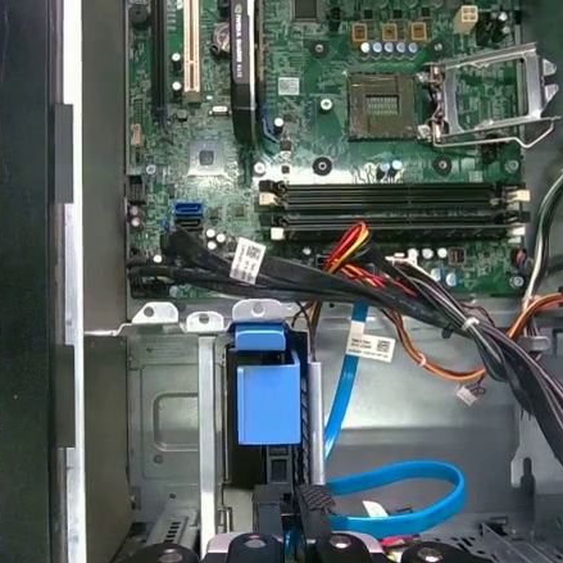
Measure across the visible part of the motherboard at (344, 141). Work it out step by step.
Real size ~ 24.3 cm
Opposite edges: (127, 132), (522, 149)
Size in the image = sqrt((522 - 127)**2 + (149 - 132)**2) = 395 px
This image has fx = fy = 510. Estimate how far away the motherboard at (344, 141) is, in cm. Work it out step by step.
Distance = focal length * real size / size in the image = 510 * 24.3 / 395 = 31.4 cm
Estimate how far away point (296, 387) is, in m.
0.170
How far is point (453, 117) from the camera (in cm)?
30.8
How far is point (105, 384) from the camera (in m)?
0.268
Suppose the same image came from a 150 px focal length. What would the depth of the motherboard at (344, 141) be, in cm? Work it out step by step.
Distance = focal length * real size / size in the image = 150 * 24.3 / 395 = 9.2 cm
